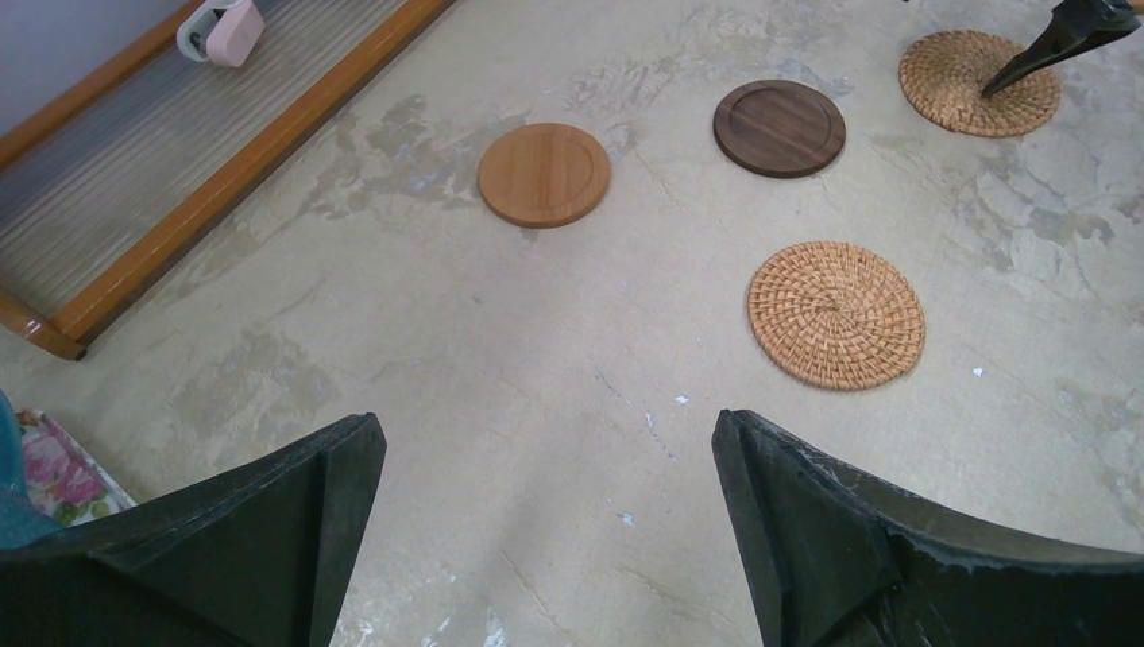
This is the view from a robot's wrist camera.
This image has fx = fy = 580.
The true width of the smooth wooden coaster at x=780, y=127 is 9 cm.
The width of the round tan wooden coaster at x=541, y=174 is 9 cm.
